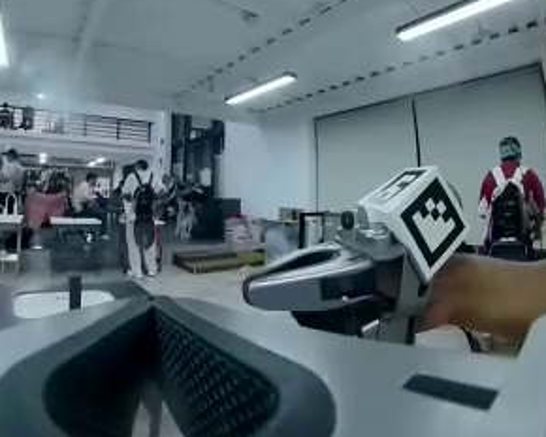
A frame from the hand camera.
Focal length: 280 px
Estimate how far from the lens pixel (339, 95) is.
That's 452.6 cm.
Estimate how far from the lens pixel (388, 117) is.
That's 423.7 cm.
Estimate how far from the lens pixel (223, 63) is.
That's 326.6 cm.
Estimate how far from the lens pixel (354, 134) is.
That's 460.8 cm.
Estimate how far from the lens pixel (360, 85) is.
That's 427.2 cm.
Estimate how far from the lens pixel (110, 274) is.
That's 369.5 cm.
